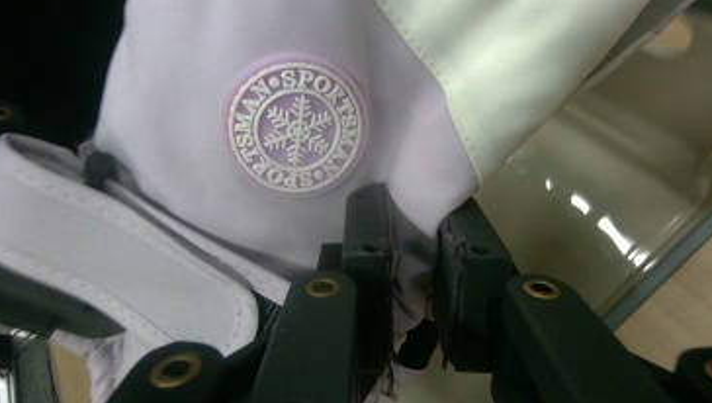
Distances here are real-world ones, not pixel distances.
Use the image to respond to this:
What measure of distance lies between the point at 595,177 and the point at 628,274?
0.054 metres

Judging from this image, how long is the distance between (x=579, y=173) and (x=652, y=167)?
3.4 centimetres

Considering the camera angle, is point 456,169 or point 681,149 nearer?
point 456,169

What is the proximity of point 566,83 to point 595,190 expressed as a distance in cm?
16.7

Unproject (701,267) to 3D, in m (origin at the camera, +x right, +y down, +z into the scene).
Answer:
(0.163, 0.031, 0.196)

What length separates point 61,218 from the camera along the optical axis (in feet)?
0.334

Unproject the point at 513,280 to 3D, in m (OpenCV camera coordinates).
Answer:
(0.028, 0.014, 0.074)

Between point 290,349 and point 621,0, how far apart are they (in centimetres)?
8.4

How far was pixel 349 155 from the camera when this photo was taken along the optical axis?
0.300 ft

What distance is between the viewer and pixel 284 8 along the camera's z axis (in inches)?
3.23

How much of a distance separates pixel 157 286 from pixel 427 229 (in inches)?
2.38

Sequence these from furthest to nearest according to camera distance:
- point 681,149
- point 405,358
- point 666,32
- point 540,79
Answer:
point 681,149
point 666,32
point 405,358
point 540,79

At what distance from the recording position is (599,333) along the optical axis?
2.35 inches

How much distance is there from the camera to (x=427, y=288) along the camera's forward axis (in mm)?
99

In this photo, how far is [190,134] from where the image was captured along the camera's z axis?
8.7 centimetres

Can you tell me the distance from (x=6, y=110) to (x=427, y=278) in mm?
152

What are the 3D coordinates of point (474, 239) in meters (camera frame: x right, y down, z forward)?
(0.023, 0.007, 0.082)

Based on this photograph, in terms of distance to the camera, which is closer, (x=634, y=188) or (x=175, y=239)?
(x=175, y=239)

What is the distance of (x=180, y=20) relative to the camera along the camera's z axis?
0.286ft

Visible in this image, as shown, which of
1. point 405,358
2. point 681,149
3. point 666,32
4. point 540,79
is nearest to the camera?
point 540,79

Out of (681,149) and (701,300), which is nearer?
(701,300)

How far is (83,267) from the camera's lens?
0.099 m

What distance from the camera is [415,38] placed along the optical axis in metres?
0.083
